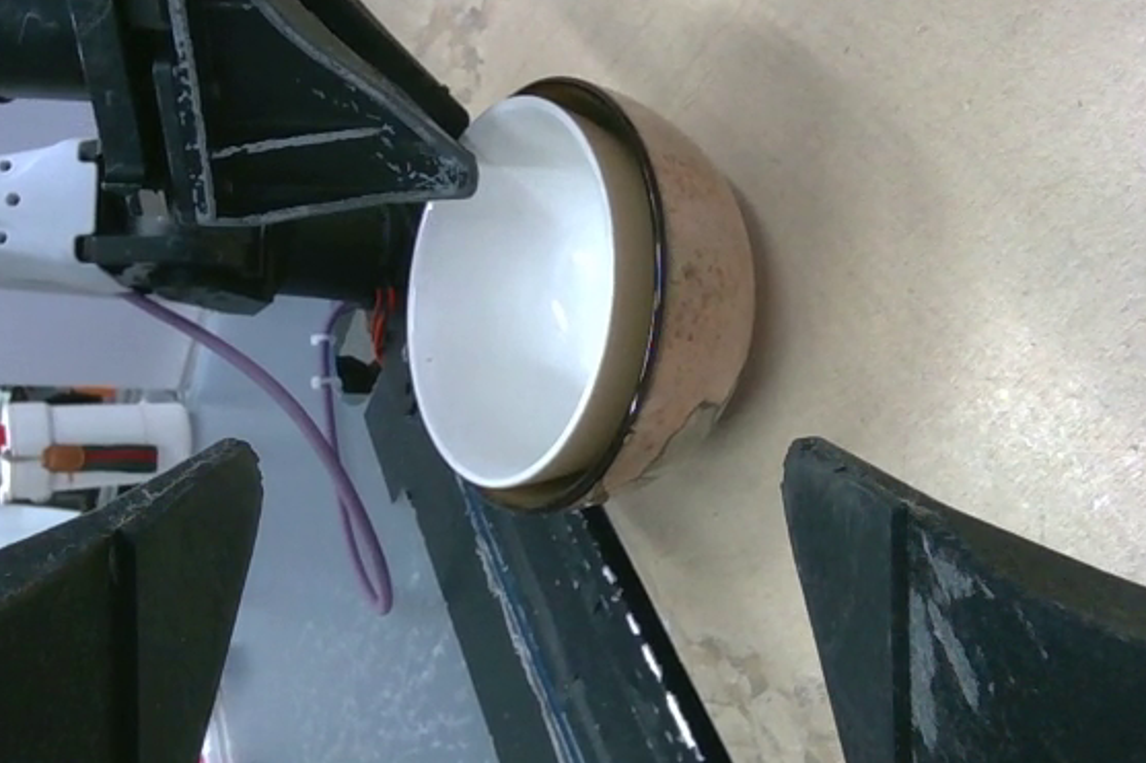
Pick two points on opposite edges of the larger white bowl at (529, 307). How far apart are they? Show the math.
True size ≈ 10.8 cm
Edge pixels: (495, 489), (563, 108)
Size in the image = √((563 − 495)² + (489 − 108)²) = 387 px
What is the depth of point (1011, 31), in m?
0.211
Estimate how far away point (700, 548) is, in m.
0.292
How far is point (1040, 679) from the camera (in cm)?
7.6
